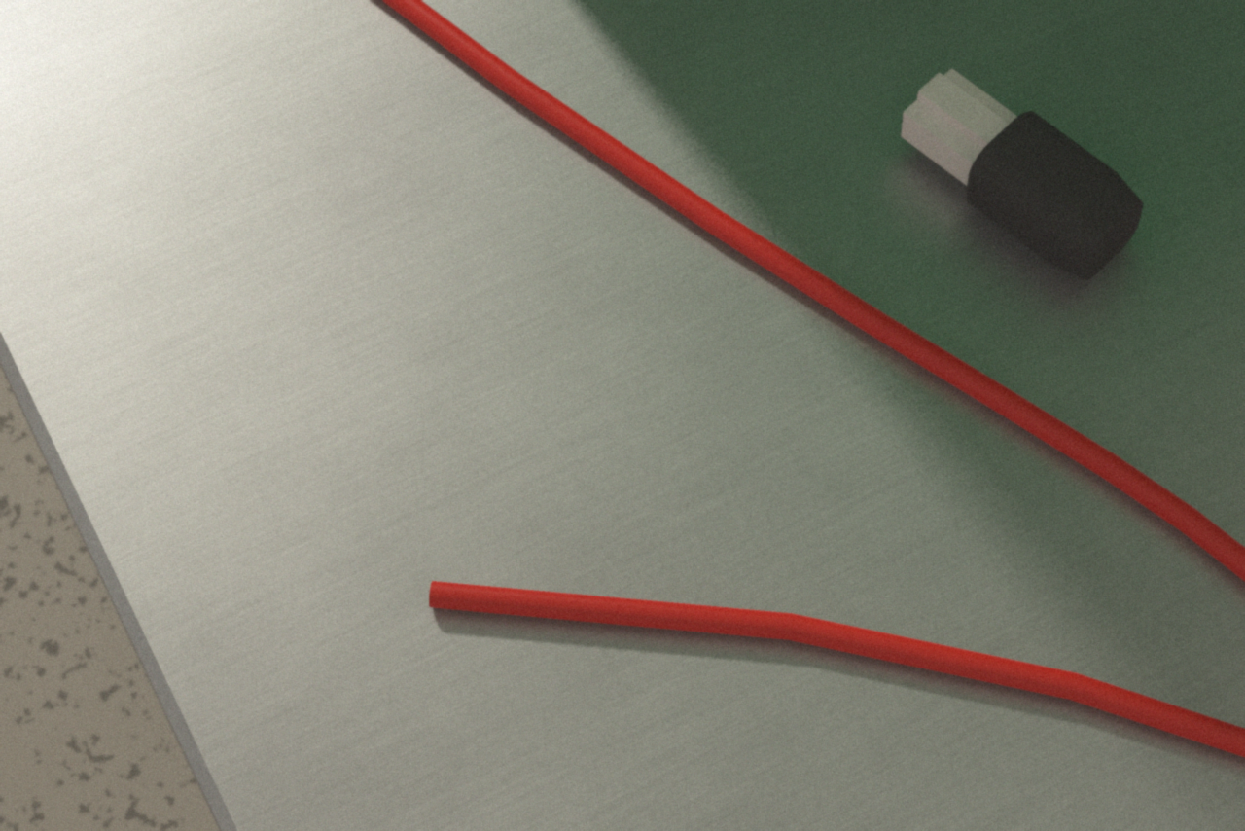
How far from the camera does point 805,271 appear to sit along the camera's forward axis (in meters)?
0.435

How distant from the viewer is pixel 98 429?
429mm

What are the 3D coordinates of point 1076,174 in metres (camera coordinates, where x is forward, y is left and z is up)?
(0.429, -0.069, 0.037)

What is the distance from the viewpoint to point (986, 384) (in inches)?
16.69

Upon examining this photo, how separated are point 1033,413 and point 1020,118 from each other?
4.8 centimetres

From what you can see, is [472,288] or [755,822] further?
[472,288]

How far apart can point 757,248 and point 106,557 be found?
0.362 ft

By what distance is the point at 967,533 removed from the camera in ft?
1.366

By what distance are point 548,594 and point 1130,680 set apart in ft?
0.279

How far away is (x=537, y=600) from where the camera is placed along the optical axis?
1.341ft

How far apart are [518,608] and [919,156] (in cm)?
10.2

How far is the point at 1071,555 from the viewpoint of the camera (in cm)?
41.4

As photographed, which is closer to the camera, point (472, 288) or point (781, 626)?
point (781, 626)

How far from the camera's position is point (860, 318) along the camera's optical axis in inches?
16.97

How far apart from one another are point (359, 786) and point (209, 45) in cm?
13.5

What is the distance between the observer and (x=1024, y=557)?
414mm

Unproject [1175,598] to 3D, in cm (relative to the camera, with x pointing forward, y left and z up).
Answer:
(41.0, -8.1, -2.7)

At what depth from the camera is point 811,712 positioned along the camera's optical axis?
40.3cm

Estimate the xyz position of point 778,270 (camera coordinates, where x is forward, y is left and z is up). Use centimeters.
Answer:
(43.6, -2.4, 2.3)

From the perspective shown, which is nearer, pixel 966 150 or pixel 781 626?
pixel 781 626

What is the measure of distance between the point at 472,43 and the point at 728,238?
56 mm
